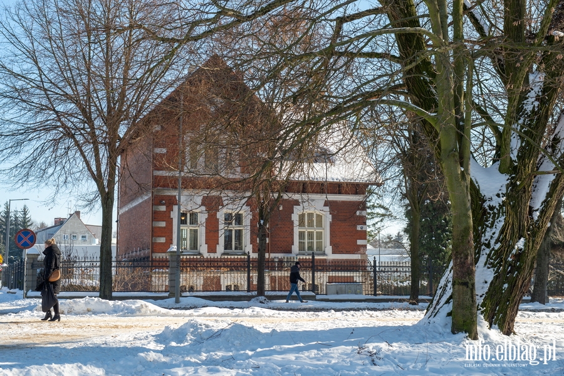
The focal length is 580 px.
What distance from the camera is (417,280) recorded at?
73.7ft

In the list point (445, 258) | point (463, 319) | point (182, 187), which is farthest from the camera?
point (445, 258)

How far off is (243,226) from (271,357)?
20.9 metres

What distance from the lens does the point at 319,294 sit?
86.6 feet

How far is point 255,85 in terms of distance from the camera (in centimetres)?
974

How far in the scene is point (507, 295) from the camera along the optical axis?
963cm

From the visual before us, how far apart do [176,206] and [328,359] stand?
21009mm

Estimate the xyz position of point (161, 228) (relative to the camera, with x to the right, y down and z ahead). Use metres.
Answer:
(-5.92, 1.97, 28.38)

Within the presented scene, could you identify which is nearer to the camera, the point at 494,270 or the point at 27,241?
the point at 494,270

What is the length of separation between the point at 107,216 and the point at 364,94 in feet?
39.9

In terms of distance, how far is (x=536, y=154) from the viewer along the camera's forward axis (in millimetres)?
9953

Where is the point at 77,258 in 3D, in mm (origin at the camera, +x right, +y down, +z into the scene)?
(-8699, 3011, 24578)

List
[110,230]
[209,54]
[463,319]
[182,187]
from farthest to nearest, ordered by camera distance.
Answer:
[182,187] > [110,230] > [209,54] > [463,319]

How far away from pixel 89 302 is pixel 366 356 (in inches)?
410

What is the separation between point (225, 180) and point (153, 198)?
1617cm

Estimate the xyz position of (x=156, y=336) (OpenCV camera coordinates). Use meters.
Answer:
(-2.21, 2.63, 10.23)

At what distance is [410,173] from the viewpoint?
633 inches

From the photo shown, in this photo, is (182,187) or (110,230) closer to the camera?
(110,230)

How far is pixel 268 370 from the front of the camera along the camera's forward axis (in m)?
7.39

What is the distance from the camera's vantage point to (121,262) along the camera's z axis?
24.6 m

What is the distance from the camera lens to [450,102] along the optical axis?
8883mm

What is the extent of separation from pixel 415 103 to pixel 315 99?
2.34 metres

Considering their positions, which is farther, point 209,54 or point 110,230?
point 110,230
